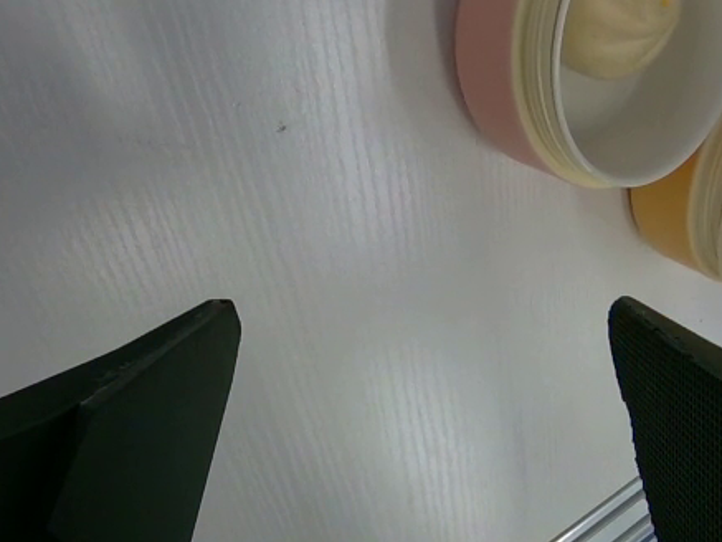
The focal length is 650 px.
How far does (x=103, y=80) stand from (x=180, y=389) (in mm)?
113

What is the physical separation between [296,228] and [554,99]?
4.01 inches

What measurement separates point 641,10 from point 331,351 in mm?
175

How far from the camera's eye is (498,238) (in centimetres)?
29.0

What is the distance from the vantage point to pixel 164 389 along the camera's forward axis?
114 mm

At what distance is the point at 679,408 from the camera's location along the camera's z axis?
10.5 cm

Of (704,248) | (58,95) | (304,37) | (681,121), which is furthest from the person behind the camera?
(704,248)

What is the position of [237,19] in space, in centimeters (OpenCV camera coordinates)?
(-3.9, -8.0, 20.2)

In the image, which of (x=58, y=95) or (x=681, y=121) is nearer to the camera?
(x=58, y=95)

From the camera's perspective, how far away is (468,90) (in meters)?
0.240

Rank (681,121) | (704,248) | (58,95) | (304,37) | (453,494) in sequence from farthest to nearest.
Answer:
(453,494) > (704,248) > (681,121) > (304,37) > (58,95)

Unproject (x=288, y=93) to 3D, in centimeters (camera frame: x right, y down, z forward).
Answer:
(-2.5, -6.1, 21.9)

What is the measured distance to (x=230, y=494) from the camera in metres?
0.270

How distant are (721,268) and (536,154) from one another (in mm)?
137

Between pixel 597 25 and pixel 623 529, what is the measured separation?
362 millimetres

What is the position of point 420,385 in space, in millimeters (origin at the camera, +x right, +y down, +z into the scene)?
(28, 52, 299)

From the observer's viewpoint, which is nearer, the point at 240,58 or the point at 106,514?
the point at 106,514

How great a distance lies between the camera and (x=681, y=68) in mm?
257

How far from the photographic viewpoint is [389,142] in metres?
0.245

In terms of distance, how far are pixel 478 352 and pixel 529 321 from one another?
1.29 inches

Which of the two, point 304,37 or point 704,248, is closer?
point 304,37

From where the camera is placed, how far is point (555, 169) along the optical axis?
0.232 metres

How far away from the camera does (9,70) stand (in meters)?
0.180
